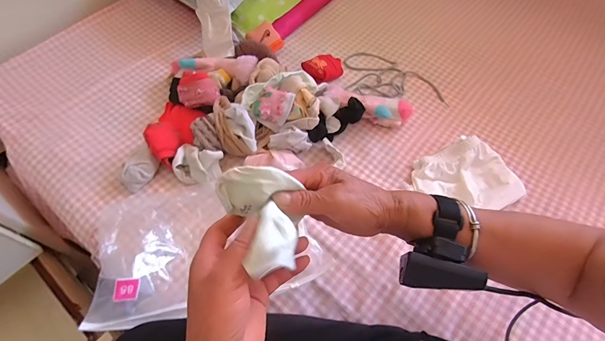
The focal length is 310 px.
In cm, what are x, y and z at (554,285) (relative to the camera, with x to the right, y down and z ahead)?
(23.1, 10.5, 28.8)

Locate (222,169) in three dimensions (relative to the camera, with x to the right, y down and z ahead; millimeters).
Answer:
(-164, -1, 639)

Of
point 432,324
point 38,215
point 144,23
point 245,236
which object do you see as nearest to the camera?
point 245,236

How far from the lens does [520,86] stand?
769mm

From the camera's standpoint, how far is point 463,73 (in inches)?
30.56

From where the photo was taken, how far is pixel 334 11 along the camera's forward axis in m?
0.914

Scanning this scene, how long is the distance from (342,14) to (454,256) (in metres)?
0.820

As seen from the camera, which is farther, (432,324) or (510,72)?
(510,72)

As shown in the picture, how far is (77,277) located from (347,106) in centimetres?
71.5

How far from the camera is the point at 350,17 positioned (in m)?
0.902

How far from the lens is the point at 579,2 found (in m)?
0.866

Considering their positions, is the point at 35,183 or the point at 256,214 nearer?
the point at 256,214

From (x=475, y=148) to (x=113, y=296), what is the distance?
26.65 inches

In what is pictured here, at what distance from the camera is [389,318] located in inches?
20.42

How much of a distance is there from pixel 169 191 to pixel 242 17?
0.470 metres

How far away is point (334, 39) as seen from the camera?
0.858 meters

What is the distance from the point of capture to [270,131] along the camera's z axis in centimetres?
64.3

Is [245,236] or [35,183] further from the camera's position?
[35,183]

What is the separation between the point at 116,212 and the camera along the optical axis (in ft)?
1.890

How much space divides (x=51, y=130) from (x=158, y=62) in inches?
10.71

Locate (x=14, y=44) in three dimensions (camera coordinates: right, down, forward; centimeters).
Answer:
(-66.4, -29.0, 72.2)

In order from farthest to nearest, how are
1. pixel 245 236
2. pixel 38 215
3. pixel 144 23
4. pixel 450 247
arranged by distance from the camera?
1. pixel 144 23
2. pixel 38 215
3. pixel 450 247
4. pixel 245 236

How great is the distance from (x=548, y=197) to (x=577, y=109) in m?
0.284
